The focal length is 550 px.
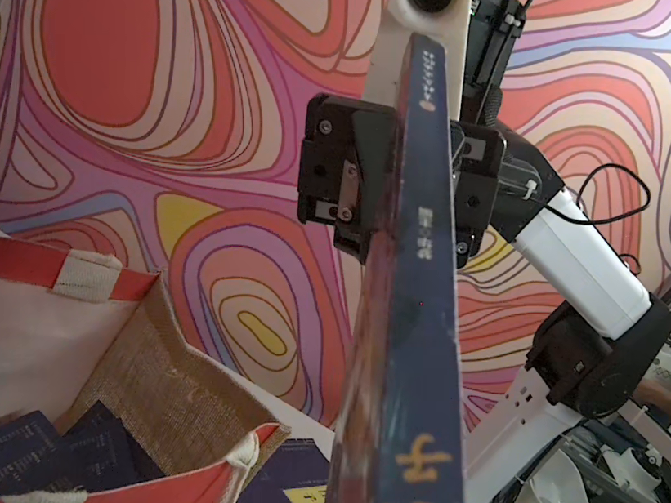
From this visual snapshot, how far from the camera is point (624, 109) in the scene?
2.417ft

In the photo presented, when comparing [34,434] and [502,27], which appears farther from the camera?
[34,434]

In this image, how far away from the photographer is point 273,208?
82.9 centimetres

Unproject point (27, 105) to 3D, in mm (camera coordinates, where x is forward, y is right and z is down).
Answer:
(826, -418, -186)

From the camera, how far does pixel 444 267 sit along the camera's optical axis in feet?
0.33

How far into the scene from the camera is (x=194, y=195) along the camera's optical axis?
837mm

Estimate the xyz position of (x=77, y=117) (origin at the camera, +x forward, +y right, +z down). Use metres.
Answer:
(0.823, -0.352, -0.172)

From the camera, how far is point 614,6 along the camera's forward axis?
699 millimetres

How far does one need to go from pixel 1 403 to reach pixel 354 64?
1.768 ft

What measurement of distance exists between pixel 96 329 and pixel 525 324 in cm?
62.6

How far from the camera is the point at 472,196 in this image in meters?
0.27

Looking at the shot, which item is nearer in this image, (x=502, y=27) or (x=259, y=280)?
(x=502, y=27)

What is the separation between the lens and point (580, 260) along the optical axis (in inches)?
17.16

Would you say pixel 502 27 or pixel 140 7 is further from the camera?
pixel 140 7

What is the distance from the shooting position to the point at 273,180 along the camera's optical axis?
0.82 meters

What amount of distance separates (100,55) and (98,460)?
52.8cm

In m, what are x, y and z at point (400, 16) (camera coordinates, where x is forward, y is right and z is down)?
(0.238, 0.030, -0.094)

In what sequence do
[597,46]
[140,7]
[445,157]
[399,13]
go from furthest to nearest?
[140,7]
[597,46]
[399,13]
[445,157]

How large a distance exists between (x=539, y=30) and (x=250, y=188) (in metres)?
0.45

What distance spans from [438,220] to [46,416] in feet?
1.57

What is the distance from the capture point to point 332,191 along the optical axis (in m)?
0.30

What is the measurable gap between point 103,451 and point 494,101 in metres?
0.42

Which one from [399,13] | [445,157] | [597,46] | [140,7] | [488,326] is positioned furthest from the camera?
[488,326]
